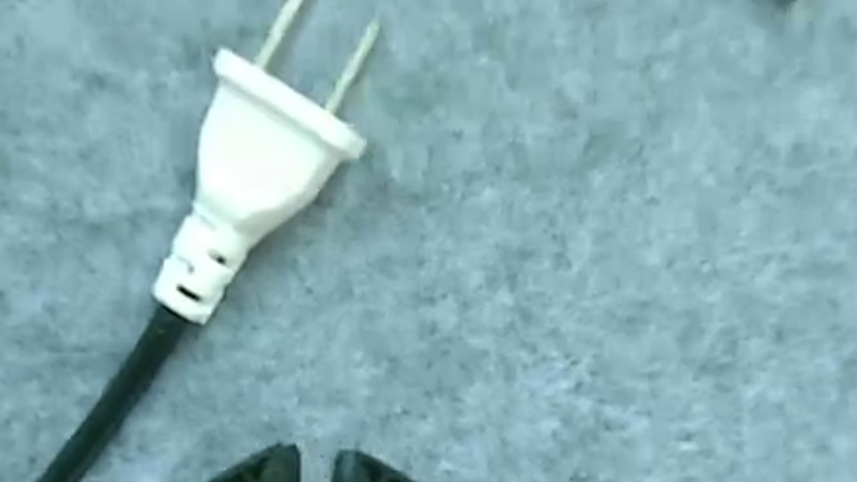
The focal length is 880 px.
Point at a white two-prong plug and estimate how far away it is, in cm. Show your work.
Position in the image: (270, 147)
Edge pixels: (199, 138), (331, 173)
Size in pixels = √((331 − 199)² + (173 − 138)²) = 137 px
Physical size ≈ 2.1 cm
Distance = focal length × physical size / size in pixels = 880 × 2.1 / 137 = 13.5 cm
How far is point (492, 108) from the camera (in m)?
0.145
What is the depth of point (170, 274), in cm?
13.9
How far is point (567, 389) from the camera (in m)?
0.147
